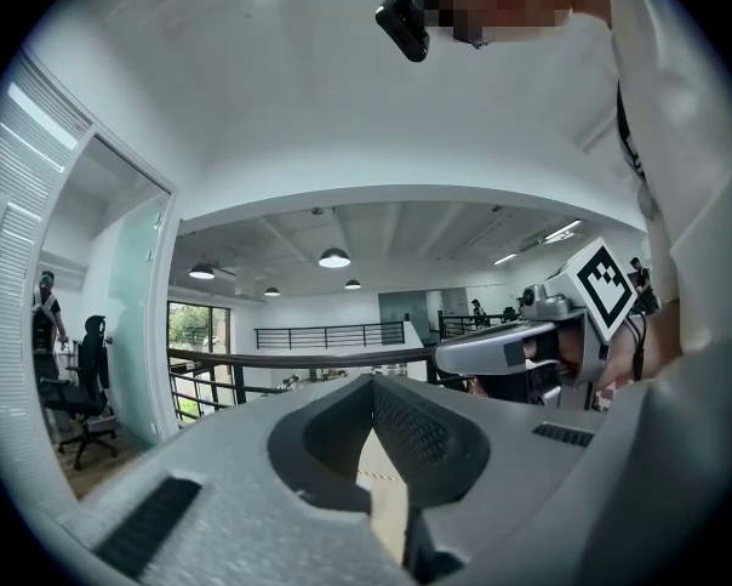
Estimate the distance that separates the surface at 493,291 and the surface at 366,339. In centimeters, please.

~585.1 cm

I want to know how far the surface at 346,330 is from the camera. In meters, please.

6.757 m from the camera.

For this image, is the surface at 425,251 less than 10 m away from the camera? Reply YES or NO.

YES

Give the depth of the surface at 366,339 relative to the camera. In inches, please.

Around 269.5 in.

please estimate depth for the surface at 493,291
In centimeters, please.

Estimated at 704.7 cm.

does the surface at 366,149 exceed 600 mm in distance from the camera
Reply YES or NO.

YES

